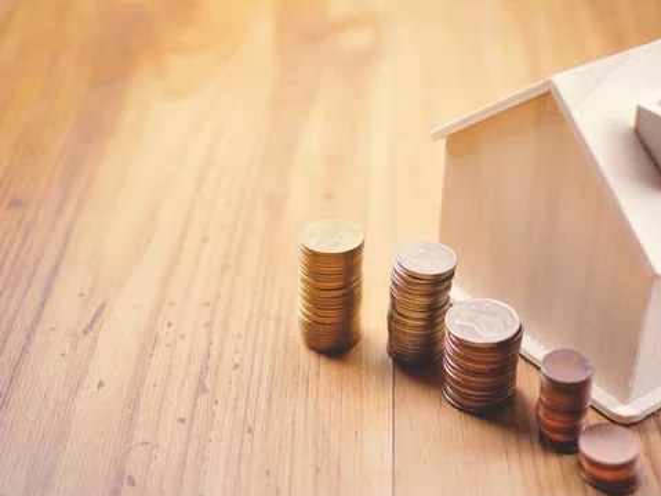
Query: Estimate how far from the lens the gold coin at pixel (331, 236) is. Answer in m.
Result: Roughly 0.637 metres.
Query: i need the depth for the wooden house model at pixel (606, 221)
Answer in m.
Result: Roughly 0.598 metres.
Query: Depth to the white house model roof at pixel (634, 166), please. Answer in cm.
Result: Roughly 59.3 centimetres.
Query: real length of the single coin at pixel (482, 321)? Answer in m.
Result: Roughly 0.026 metres.
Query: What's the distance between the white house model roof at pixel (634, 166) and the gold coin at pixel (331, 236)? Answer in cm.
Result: Roughly 11.4 centimetres.
